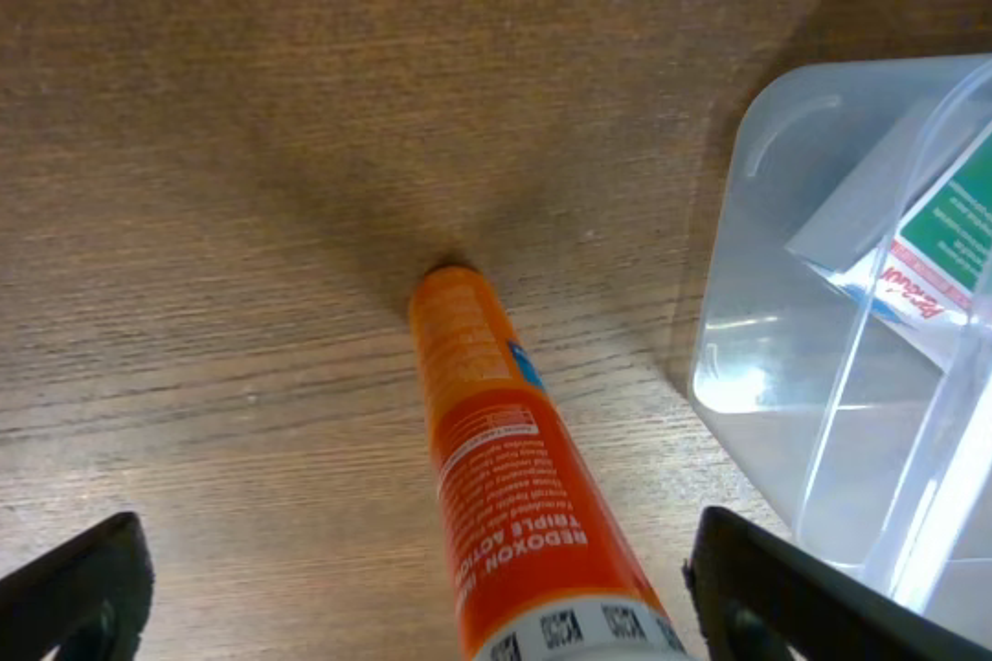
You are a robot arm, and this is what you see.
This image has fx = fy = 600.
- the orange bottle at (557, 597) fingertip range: 1.2 inches.
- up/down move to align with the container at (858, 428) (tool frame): Down: 2.2 inches.
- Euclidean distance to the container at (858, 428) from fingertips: 8.0 inches.
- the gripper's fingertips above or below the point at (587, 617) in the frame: Above.
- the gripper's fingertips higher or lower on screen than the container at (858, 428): Lower.
